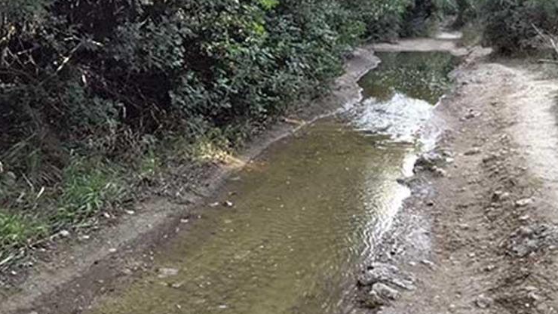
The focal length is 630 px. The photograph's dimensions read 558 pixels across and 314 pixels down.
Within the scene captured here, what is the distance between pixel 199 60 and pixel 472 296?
522 cm

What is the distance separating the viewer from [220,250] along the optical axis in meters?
6.63

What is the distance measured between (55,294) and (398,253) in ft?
10.8

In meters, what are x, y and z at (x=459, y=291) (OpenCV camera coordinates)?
(1.59, 1.19, 5.56)

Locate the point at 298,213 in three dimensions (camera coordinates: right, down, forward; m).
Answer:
(0.24, 0.69, 7.71)

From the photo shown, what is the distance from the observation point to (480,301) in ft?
17.2

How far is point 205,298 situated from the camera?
5.63 metres

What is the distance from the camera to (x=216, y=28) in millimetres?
8723

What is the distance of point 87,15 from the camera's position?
7.34 m

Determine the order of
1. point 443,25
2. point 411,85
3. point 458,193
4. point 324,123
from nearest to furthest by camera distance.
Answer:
point 458,193, point 324,123, point 411,85, point 443,25

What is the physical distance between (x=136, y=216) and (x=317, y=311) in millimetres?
2571

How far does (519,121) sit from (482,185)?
137 inches

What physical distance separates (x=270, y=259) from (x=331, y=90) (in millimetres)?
8576

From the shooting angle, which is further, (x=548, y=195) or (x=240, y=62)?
(x=240, y=62)

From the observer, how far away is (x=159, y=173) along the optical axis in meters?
7.92

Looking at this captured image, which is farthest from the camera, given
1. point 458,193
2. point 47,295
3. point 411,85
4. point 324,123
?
point 411,85

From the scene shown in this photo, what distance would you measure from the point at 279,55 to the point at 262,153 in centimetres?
228

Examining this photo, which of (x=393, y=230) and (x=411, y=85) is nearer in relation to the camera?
(x=393, y=230)

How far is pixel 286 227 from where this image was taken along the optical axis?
727cm

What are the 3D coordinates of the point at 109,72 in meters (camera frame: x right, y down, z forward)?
(-2.12, -1.06, 7.95)

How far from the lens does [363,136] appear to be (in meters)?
11.6

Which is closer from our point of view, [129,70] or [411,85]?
[129,70]

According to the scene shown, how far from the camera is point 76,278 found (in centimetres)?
574
